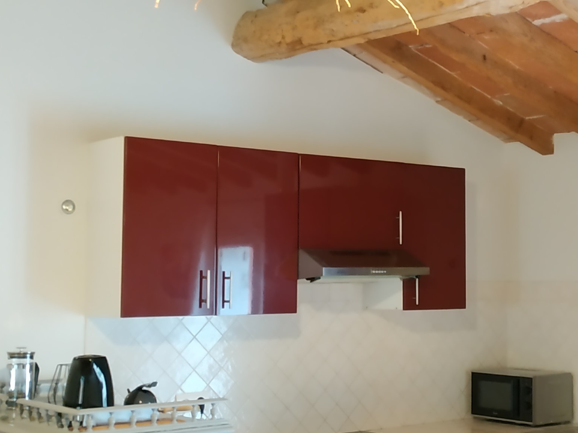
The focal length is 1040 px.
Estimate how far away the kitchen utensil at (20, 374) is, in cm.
376.1
